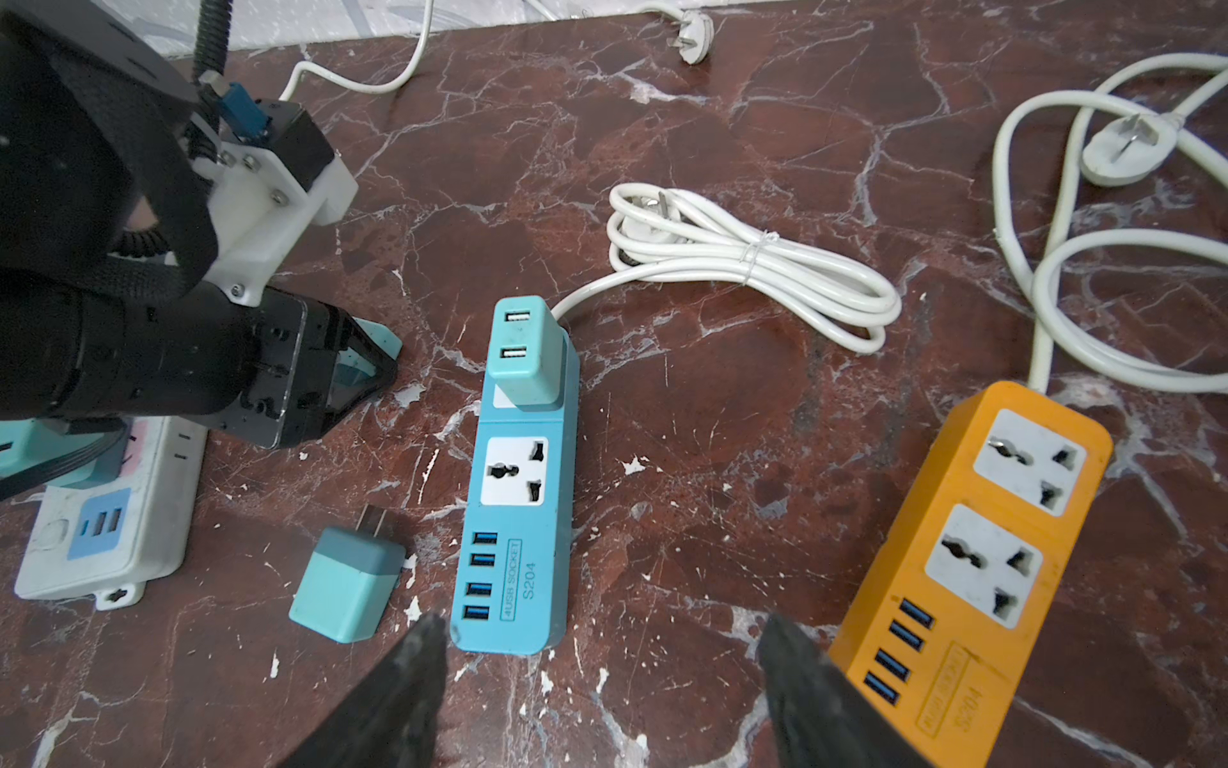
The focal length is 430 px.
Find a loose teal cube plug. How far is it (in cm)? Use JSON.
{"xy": [343, 589], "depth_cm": 22.3}
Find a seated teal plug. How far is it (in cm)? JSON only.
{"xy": [524, 352], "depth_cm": 20.0}
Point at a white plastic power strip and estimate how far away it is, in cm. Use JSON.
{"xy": [160, 505], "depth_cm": 26.4}
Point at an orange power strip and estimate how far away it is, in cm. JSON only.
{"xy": [983, 552], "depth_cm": 18.1}
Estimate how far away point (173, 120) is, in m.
0.12
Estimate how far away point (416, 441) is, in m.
0.28
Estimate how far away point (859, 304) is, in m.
0.23
